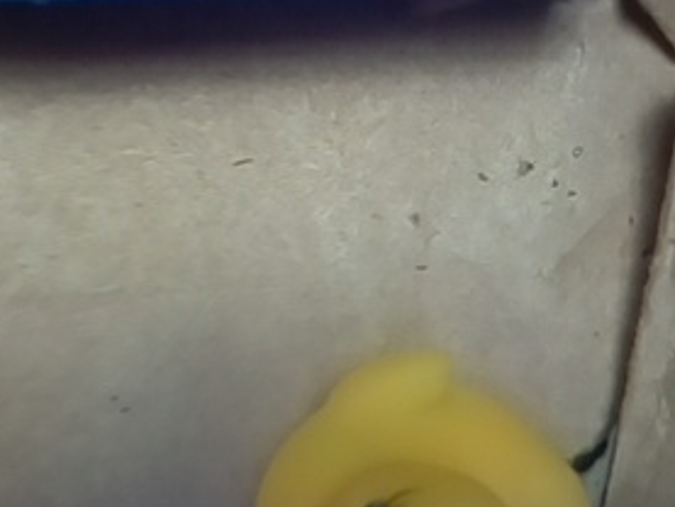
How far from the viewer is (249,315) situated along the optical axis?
89 mm

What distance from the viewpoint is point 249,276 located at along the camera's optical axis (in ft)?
0.29

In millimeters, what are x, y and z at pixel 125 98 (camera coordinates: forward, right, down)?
(88, -23, -17)

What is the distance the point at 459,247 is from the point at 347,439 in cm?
2.7

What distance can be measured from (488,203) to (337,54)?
23 millimetres

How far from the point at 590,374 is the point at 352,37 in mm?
46

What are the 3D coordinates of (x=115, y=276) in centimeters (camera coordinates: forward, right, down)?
(8.7, -2.4, 0.2)

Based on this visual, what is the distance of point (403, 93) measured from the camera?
0.301ft

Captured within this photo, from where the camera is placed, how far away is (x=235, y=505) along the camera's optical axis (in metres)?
0.09

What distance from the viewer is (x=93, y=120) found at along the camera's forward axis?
8.8 cm

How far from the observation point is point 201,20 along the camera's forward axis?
90 millimetres

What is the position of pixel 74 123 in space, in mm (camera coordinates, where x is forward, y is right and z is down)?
(87, -28, -14)

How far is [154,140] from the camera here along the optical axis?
88 millimetres

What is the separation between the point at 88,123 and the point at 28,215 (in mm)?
12

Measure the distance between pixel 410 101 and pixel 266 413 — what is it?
0.04m

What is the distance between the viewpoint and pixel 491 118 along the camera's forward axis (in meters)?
0.09

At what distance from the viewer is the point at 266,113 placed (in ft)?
0.29
